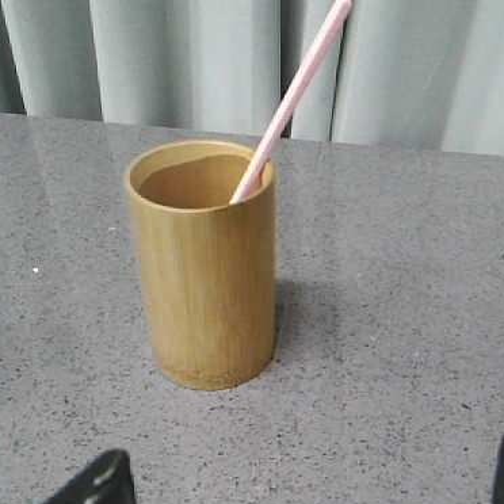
With this view, which vertical direction should the gripper go to avoid bumping into the pale pink chopstick at (258, 156)?
Answer: Down.
If the robot picked up the pale pink chopstick at (258, 156), which way would it have to carry it in the image to reach the bamboo holder at (203, 249), down or up?
Answer: Down.
which way from the bamboo holder at (203, 249) are the jaws in the image, right or left?
Answer: Right.
Would the pale pink chopstick at (258, 156) be to the left of the fingers in this picture?
Answer: Yep.
